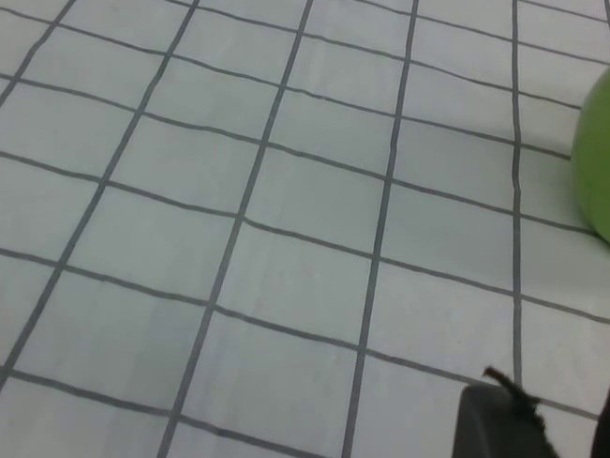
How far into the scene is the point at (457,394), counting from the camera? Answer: About 25.1 cm.
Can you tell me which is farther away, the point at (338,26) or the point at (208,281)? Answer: The point at (338,26).
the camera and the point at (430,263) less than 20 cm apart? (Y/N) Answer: N.
